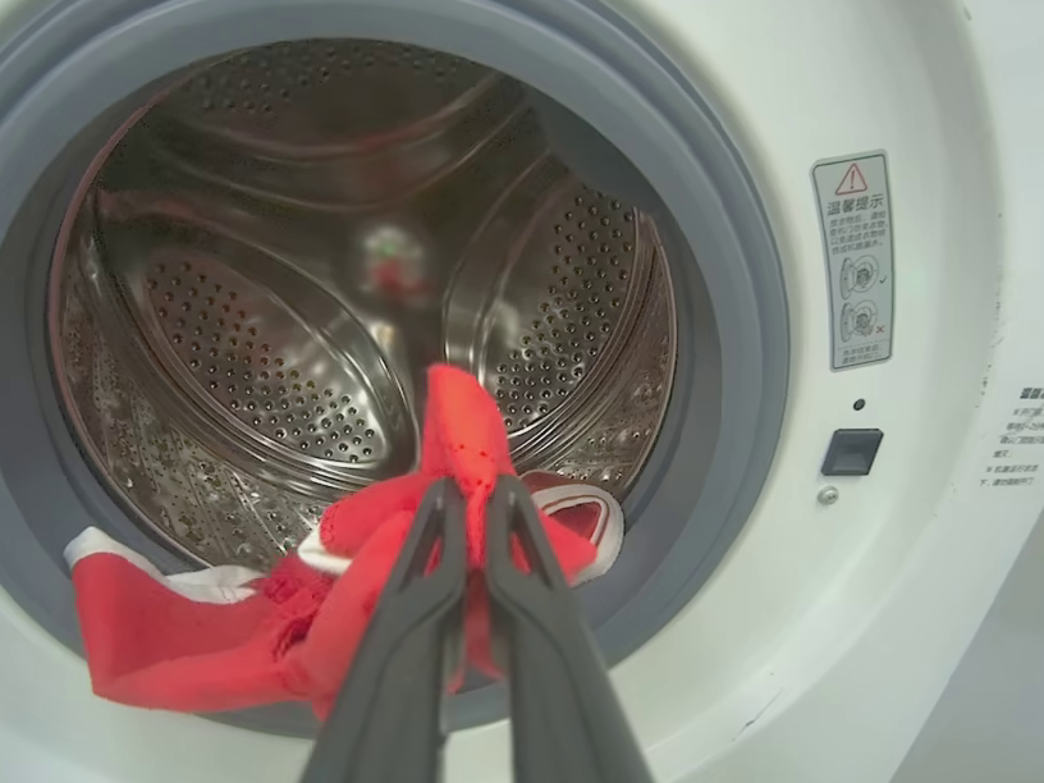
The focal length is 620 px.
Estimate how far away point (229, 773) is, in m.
0.324
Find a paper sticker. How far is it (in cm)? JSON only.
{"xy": [848, 182], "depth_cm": 21.6}
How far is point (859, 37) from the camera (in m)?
0.191
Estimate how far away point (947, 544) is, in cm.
27.7
